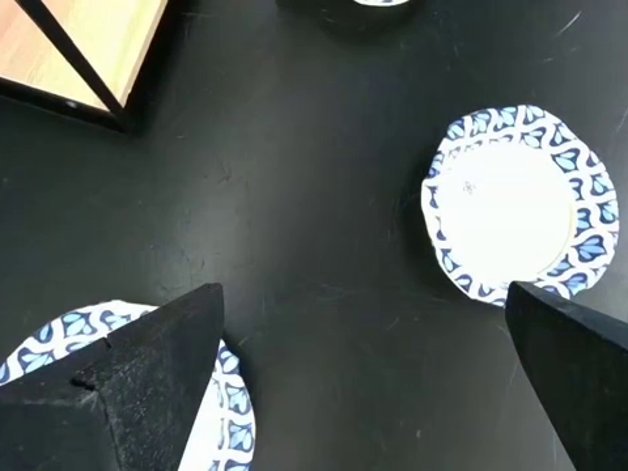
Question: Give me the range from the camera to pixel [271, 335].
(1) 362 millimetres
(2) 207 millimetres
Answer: (1)

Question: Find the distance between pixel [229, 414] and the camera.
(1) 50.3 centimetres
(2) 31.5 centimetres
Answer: (2)

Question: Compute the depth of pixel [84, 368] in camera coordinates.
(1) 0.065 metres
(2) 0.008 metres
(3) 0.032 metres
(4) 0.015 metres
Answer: (1)

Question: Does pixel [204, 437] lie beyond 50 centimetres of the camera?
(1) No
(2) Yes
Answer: (1)

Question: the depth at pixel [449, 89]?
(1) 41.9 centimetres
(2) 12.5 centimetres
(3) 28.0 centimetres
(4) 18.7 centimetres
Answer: (1)

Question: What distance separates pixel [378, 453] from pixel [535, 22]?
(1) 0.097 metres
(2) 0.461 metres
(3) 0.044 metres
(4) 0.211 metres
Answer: (2)

